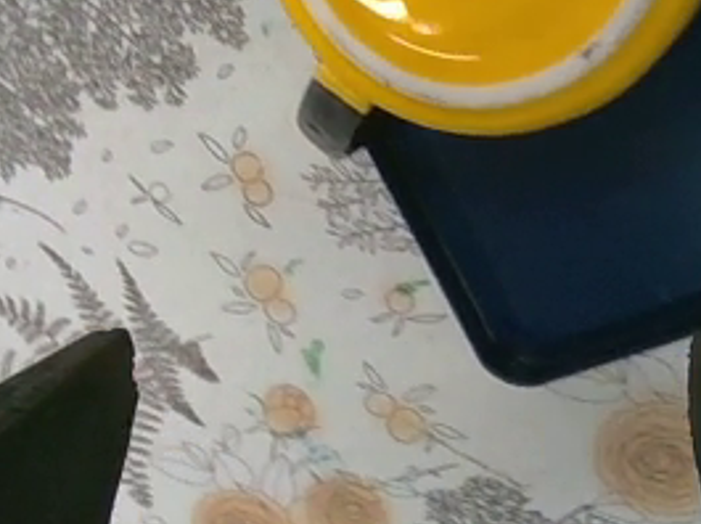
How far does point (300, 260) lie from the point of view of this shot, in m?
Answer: 0.31 meters
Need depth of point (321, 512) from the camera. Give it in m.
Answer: 0.34 meters
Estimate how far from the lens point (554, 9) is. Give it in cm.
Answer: 17 centimeters
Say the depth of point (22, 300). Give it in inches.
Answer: 14 inches
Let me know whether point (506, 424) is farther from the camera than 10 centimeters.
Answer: Yes
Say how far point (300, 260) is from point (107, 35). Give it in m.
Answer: 0.09 meters
